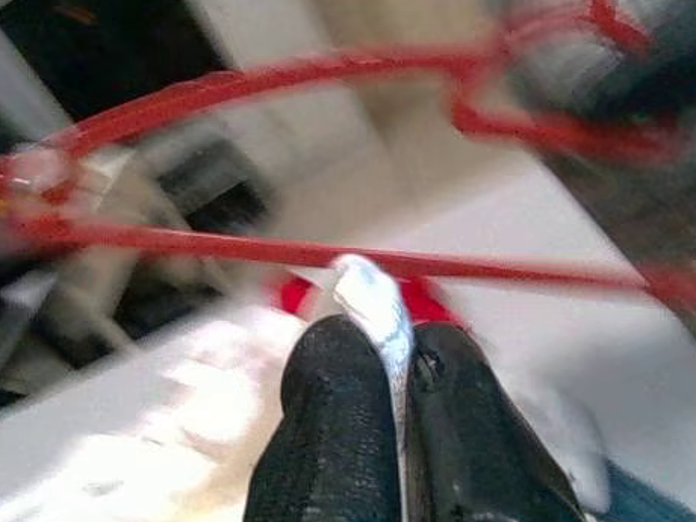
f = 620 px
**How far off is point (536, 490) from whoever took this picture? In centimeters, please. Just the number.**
6.0

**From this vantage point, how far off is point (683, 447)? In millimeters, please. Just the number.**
286

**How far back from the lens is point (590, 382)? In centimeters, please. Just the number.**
33.8

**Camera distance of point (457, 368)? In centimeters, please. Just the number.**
7.6

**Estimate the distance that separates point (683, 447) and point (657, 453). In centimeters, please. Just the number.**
1.2

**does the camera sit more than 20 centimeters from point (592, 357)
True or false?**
True.

